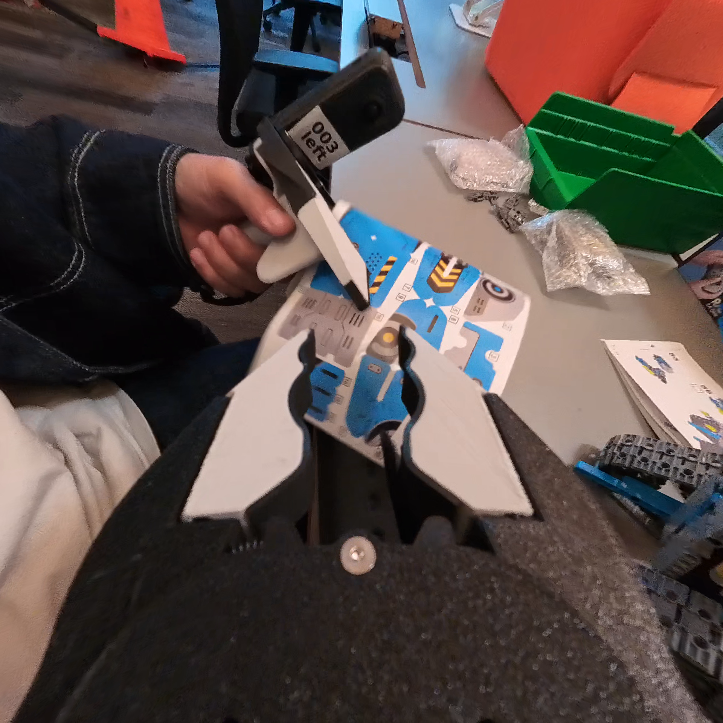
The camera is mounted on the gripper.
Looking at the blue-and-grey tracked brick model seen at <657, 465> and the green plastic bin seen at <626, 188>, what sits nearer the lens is the blue-and-grey tracked brick model.
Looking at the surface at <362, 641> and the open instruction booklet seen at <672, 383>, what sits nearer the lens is the surface at <362, 641>.
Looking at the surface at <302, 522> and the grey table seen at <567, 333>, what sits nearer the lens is the surface at <302, 522>.
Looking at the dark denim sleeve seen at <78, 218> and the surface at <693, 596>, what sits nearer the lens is the surface at <693, 596>.
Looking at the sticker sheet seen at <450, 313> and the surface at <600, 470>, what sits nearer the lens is the sticker sheet seen at <450, 313>.
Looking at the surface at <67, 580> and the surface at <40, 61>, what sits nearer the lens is the surface at <67, 580>.
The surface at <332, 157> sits 244 mm from the camera.
